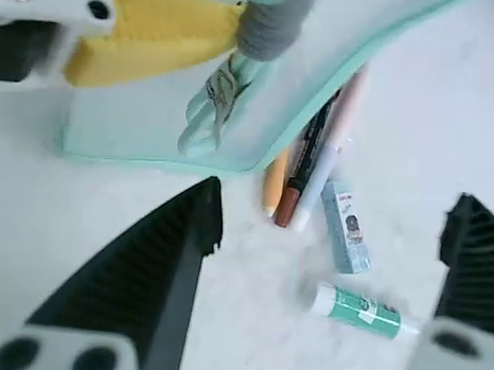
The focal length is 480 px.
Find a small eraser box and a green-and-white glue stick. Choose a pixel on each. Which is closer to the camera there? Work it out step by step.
Small eraser box: at (346, 214), depth ≈ 32.1 cm
Green-and-white glue stick: at (356, 311), depth ≈ 29.1 cm
Depths: 29.1 < 32.1
Closer to the camera: green-and-white glue stick
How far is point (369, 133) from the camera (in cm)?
35.4
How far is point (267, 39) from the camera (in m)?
0.144
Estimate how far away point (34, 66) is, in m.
0.115
